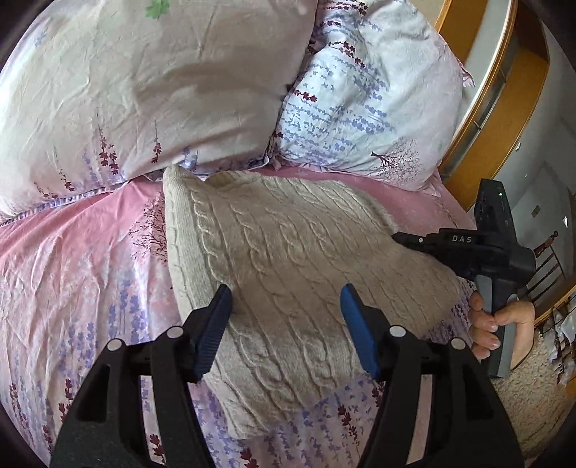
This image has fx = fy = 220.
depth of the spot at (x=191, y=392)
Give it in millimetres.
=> It's about 116 millimetres away.
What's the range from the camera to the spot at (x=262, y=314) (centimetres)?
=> I'd say 12.1 centimetres.
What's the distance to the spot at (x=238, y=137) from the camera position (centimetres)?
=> That's 23.9 centimetres.
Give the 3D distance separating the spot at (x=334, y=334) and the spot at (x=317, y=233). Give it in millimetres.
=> I get 91 millimetres.
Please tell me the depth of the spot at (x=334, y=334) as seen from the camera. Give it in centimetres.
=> The camera is 12.3 centimetres from the spot at (x=334, y=334).
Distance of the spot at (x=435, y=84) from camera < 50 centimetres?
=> yes
